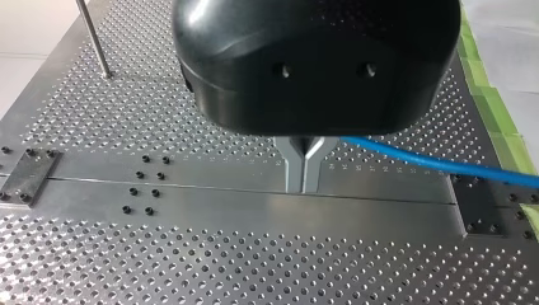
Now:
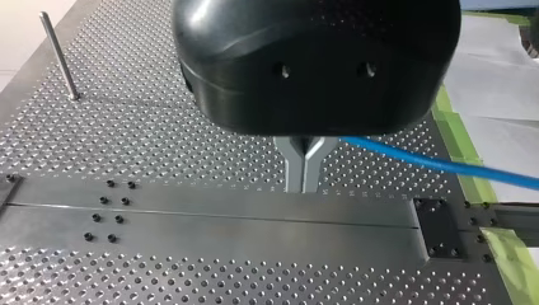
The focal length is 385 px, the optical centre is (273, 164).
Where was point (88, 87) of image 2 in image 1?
[120, 65]
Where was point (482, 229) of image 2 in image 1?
[522, 205]
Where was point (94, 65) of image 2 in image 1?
[125, 44]
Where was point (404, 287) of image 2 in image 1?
[441, 262]
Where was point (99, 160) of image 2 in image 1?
[134, 136]
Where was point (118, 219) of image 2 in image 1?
[155, 193]
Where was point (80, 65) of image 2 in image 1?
[111, 44]
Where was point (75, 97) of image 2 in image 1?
[108, 75]
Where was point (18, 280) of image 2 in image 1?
[62, 249]
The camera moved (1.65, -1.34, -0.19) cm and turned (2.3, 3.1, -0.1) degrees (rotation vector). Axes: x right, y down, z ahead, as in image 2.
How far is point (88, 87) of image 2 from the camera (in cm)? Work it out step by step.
Match in image 1: (120, 65)
Lens distortion: small
Corrected for the turn = (120, 65) rotated by (-2.3, -3.1, 0.1) degrees = (97, 79)
Parallax in x = 97 - 88 = 9 px, too small to triangulate
Depth ≈ 71.6 cm
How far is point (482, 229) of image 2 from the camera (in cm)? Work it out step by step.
Match in image 1: (522, 205)
Lens distortion: small
Corrected for the turn = (522, 205) rotated by (-2.3, -3.1, 0.1) degrees = (494, 220)
Parallax in x = 494 - 482 = 12 px
Pixels from centre = 494 - 273 = 221 px
Depth = (focal length × move right - pixels from centre × move ahead) / parallax = (385 × 1.65 - 221 × (-0.19)) / 12 = (635.25 - (-41.99)) / 12 = 677.24 / 12 = 56.4 cm
